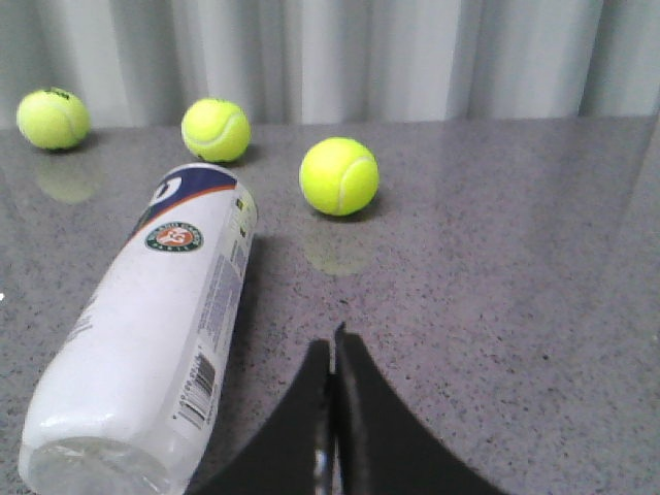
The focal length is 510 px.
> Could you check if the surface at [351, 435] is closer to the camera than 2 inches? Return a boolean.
False
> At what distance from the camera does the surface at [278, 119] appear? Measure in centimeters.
67.0 centimeters.
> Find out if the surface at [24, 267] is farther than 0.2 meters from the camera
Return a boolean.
True
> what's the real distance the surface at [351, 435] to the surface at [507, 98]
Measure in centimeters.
67.0 centimeters.
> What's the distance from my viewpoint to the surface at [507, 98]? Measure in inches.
26.4 inches.
